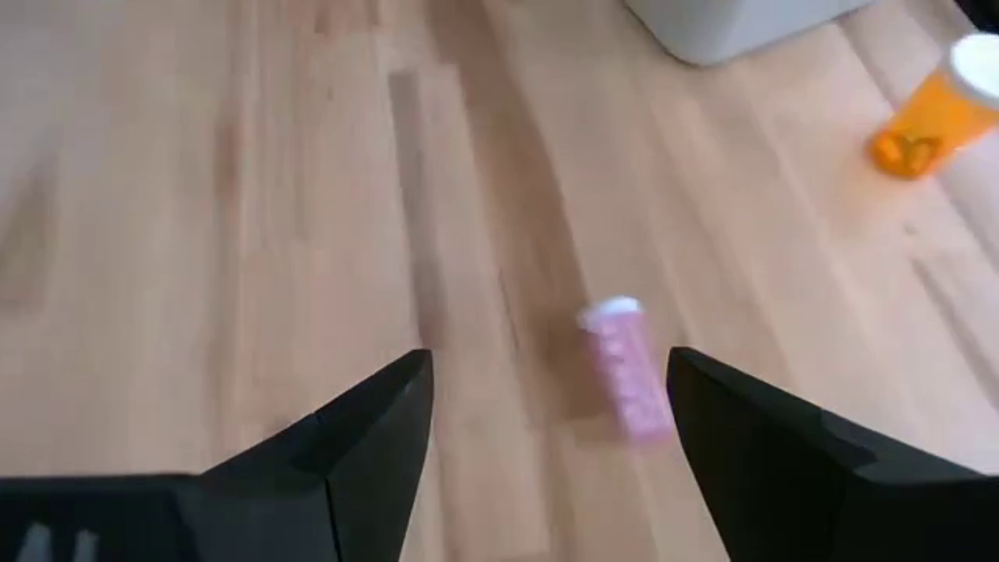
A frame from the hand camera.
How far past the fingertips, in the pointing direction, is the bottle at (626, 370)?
0.116 metres or so.
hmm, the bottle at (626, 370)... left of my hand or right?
From what I can see, right.
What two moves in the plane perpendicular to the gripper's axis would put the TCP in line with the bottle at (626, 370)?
You'd move 0.046 metres to the right and 0.069 metres down.
